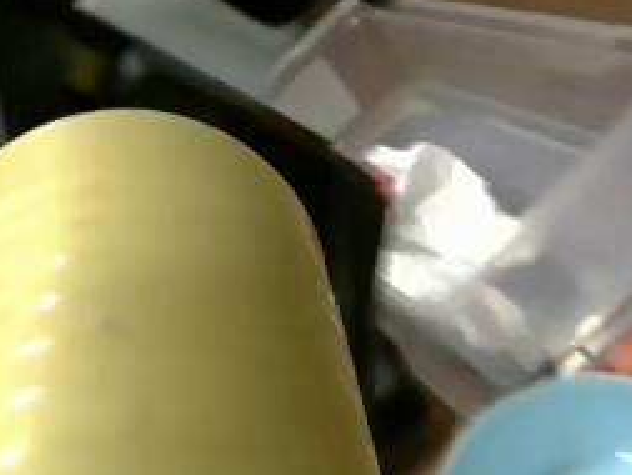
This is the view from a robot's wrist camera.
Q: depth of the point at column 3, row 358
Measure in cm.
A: 8 centimeters.
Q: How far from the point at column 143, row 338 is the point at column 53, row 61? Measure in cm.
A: 9 centimeters.
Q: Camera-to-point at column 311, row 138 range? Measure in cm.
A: 20 centimeters.
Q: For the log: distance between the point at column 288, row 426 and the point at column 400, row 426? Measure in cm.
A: 42 centimeters.
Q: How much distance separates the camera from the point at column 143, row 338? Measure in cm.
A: 9 centimeters.
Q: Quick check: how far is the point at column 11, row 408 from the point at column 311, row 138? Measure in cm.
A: 13 centimeters.
